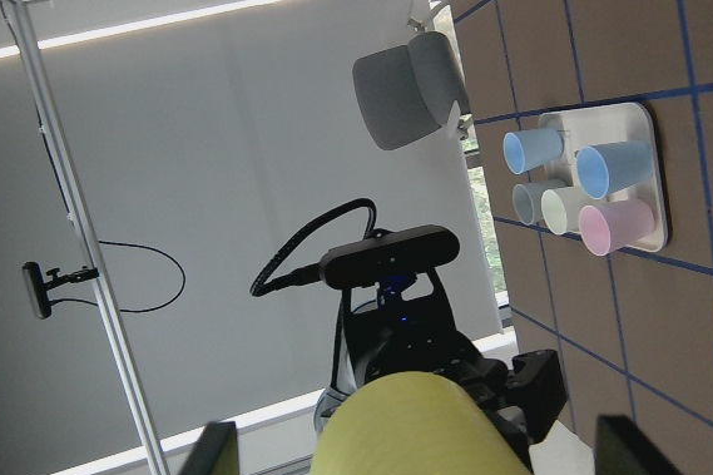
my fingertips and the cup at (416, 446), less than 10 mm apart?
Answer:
No
